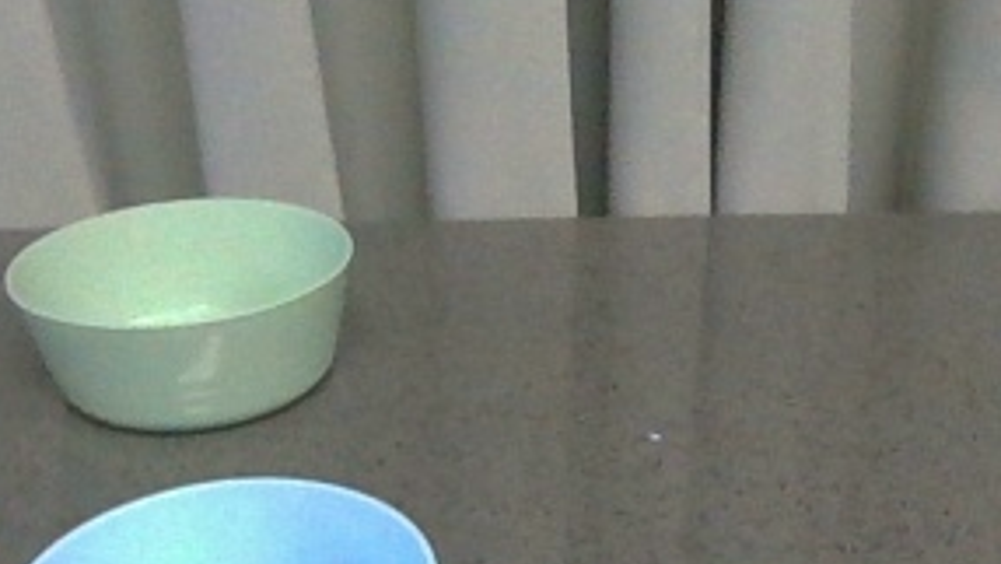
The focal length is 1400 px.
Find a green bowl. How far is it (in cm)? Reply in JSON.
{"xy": [141, 345], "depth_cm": 44.2}
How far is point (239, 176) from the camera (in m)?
0.647
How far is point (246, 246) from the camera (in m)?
0.541
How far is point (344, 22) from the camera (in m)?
0.632
